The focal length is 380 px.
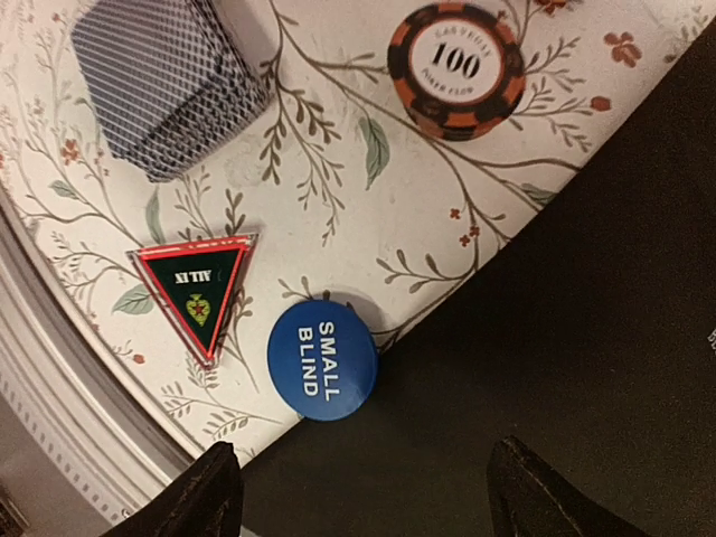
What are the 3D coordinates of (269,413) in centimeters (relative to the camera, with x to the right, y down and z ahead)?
(-4.3, 6.9, 16.7)

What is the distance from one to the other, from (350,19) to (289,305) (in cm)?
11.9

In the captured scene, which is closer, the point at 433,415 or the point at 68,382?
the point at 433,415

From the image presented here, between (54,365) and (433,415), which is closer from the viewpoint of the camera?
(433,415)

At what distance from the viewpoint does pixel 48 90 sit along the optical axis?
15.8 centimetres

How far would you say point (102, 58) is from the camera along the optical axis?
12.3cm

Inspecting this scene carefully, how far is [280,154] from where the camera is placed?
143 millimetres

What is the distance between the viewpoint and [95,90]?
12.7cm

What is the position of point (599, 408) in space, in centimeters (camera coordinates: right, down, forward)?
(10.3, 6.1, 13.4)

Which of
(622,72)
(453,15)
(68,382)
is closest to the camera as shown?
(453,15)

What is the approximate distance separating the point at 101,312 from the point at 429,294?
0.17 metres

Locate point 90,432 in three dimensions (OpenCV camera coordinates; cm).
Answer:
(-18.6, 11.4, 20.0)

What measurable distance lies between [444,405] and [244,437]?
10.2 centimetres

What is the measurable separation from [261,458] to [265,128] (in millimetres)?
147

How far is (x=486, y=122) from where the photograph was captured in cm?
9.9

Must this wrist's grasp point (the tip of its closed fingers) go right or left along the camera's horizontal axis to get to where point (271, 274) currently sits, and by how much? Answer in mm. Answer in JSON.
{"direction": "left", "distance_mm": 38}

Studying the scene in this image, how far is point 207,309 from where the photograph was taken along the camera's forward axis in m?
0.16

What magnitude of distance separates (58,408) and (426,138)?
0.29 metres

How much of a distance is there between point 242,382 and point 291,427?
0.03 meters

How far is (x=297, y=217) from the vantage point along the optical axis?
14.7cm

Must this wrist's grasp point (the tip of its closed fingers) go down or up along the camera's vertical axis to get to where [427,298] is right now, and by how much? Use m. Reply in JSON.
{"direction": "up", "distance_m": 0.040}

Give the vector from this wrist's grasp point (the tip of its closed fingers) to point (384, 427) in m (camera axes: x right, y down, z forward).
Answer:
(0.009, 0.014, 0.055)

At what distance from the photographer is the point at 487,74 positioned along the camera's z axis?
95 mm

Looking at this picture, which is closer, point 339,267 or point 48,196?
point 339,267

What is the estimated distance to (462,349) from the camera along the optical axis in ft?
0.45

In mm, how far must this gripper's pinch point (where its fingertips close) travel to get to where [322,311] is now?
64

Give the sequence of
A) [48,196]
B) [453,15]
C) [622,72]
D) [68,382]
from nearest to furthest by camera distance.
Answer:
[453,15] < [622,72] < [48,196] < [68,382]
